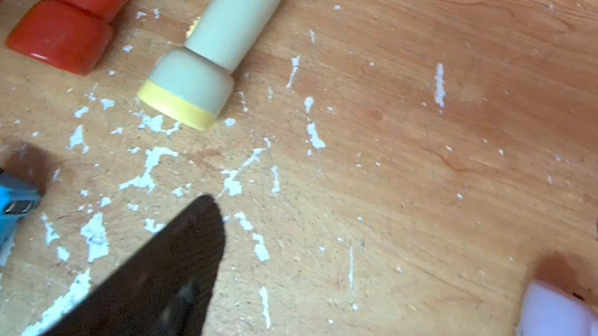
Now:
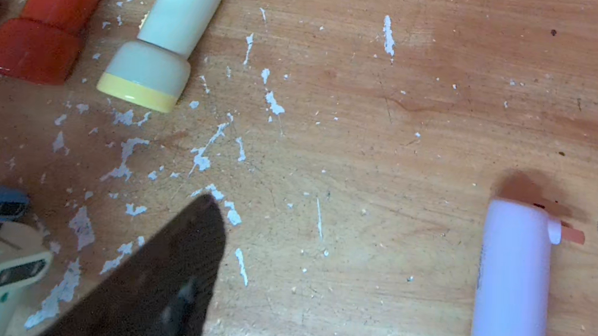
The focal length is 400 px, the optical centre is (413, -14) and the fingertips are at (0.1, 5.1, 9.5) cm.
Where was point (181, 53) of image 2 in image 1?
[226, 68]
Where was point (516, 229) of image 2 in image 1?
[558, 322]
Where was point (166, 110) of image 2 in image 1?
[202, 128]
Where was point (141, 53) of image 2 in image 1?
[187, 64]
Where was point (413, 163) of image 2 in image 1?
[452, 226]
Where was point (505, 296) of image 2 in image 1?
out of view
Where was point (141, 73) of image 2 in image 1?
[185, 86]
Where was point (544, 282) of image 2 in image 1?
out of view
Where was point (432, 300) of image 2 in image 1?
out of view
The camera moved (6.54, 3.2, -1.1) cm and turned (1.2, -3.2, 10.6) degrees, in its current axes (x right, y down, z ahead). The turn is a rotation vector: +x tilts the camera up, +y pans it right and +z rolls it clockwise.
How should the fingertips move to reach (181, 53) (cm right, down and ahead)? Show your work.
In image 1: (226, 68)
Lens distortion: small
With the camera's turn undone = (226, 68) rotated by (-1.2, 3.2, -10.6) degrees = (270, 105)
Disparity in x = 270 − 181 = 89 px
Pixels from centre = 270 − 413 = -143 px
Depth = (focal length × move right − pixels from centre × move ahead) / disparity = (400 × 6.54 − (-143) × (-1.1)) / 89 = (2616 − 157.3) / 89 = 2458.7 / 89 = 27.6 cm
Right of the camera ≈ -16.0 cm
Down from the camera ≈ 4.4 cm
Offset = (right, down, depth) − fingertips = (-16.0, 4.4, 27.6) − (0.1, 5.1, 9.5) = (-16.1, -0.7, 18.1) cm
If I closed now, would that point be between the fingertips? no
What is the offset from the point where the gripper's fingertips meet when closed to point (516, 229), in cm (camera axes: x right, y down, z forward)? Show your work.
In image 1: (558, 322)
Lens distortion: small
With the camera's turn undone = (558, 322) rotated by (-1.2, 3.2, -10.6) degrees = (650, 310)
Disparity in x = 650 − 516 = 134 px
Pixels from centre = 650 − 413 = 237 px
Depth = (focal length × move right − pixels from centre × move ahead) / disparity = (400 × 6.54 − 237 × (-1.1)) / 134 = (2616 − (-260.7)) / 134 = 2876.7 / 134 = 21.5 cm
Right of the camera ≈ 5.6 cm
Down from the camera ≈ 12.3 cm
Offset = (right, down, depth) − fingertips = (5.6, 12.3, 21.5) − (0.1, 5.1, 9.5) = (5.5, 7.2, 12.0) cm
If I closed now, would that point be between the fingertips? no
